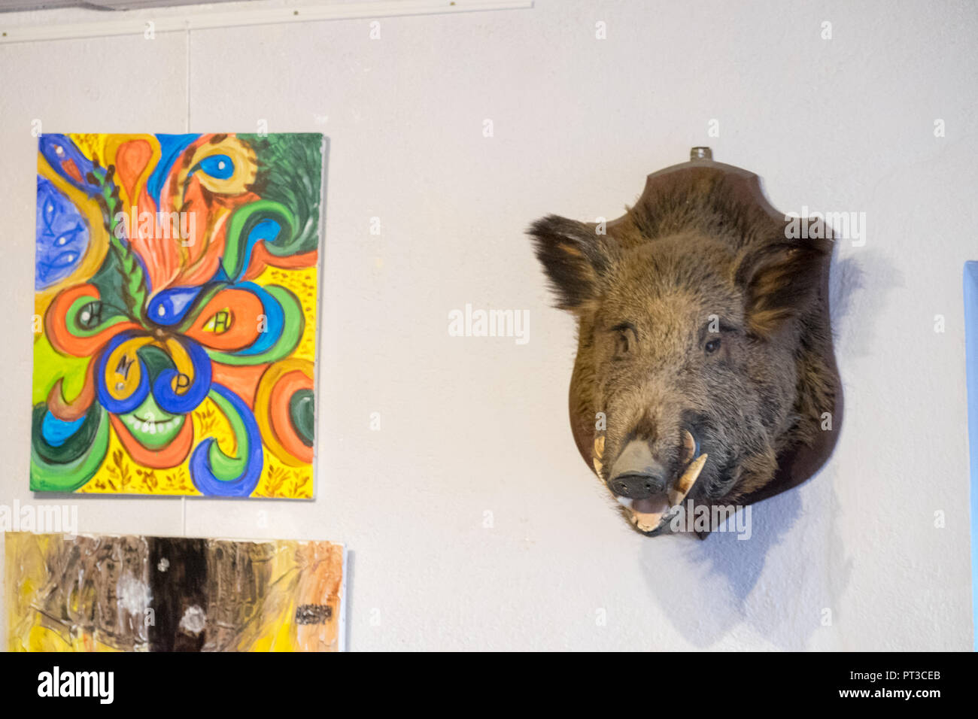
Query: Tell me how far it is between the taxidermy boar head at pixel (697, 345) and the colorful abstract painting at pixel (177, 313). No need to be exact.
Result: Around 3 feet.
Query: So how far away from us is the colorful abstract painting at pixel (177, 313) in this picture? No need to be exact.
Result: Its depth is about 6 feet.
Query: What is the depth value of the taxidermy boar head at pixel (697, 345)? No need to be exact.
Result: Roughly 5 feet.
